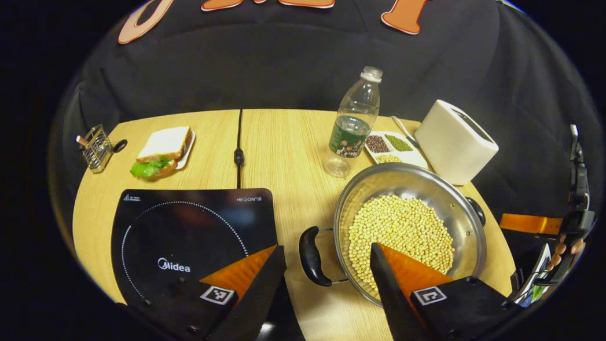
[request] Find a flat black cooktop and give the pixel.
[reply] [186, 236]
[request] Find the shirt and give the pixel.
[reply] I don't see any shirt in this image.
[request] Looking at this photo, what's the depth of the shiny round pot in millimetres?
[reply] The estimated depth of the shiny round pot from the camera is 253 mm.
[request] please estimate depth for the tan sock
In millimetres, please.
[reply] I can't find the tan sock in this picture.
